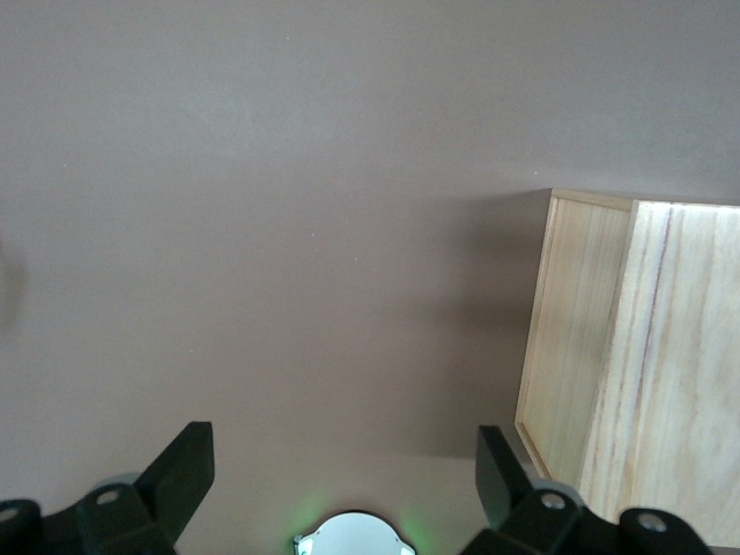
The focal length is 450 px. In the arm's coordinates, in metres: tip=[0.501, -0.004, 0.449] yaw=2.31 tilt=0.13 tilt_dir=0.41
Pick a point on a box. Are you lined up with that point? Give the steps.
Box: pixel (646, 370)
Going straight down, the gripper lands at: (379, 258)
Gap right in the picture ≈ 0.253 m
Gap up in the picture ≈ -0.076 m
Picture right, in the arm's axes = (cos(yaw), sin(yaw)) = (cos(2.31), sin(2.31)) = (-0.674, 0.739)
Picture up, in the arm's axes = (-sin(yaw), cos(yaw)) = (-0.739, -0.674)
Move = gap right · picture right + gap up · picture up = 0.253 · (-0.674, 0.739) + (-0.076) · (-0.739, -0.674) = (-0.114, 0.238) m
Goal = tip + move = (0.501, -0.004) + (-0.114, 0.238) = (0.387, 0.234) m
Distance to move = √((-0.114)² + 0.238²) = 0.264 m
Lined up (within 0.02 m)? 0.264 ≥ 0.02, so no
